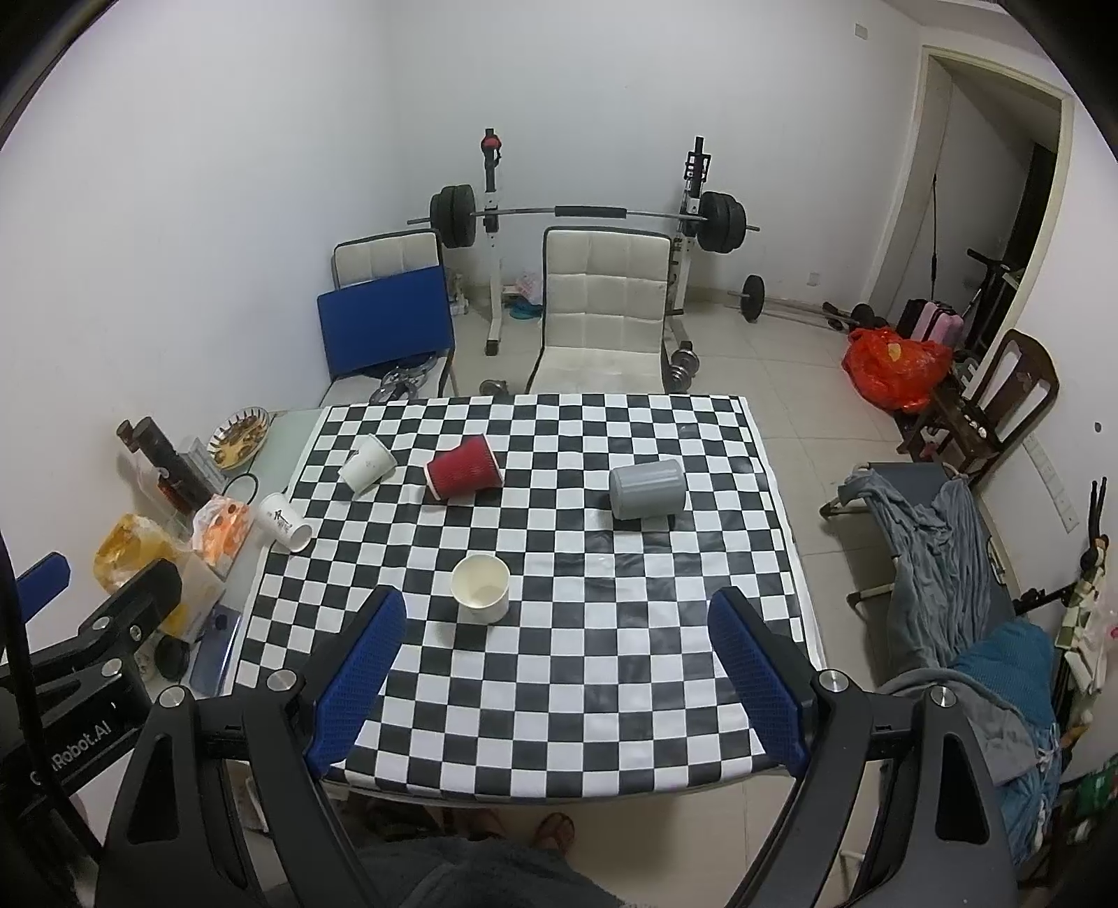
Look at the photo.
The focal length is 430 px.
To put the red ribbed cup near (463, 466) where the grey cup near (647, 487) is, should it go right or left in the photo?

right

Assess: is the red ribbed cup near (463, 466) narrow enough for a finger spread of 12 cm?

yes

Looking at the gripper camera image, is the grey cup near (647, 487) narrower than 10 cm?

yes

